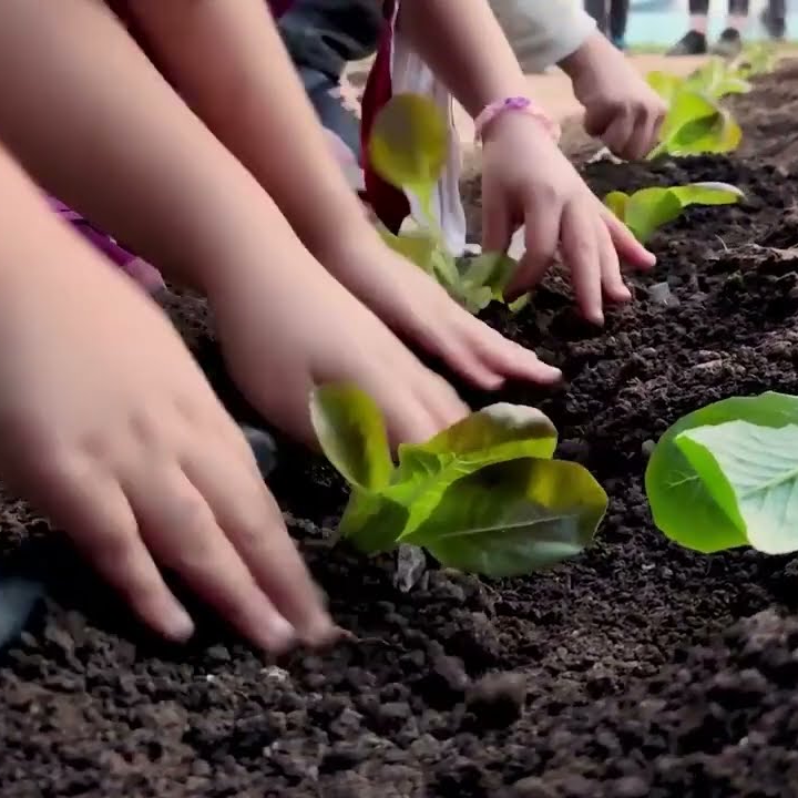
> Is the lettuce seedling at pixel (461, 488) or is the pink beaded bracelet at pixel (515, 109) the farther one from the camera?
pink beaded bracelet
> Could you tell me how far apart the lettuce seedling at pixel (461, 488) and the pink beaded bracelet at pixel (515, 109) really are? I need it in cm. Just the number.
47.0
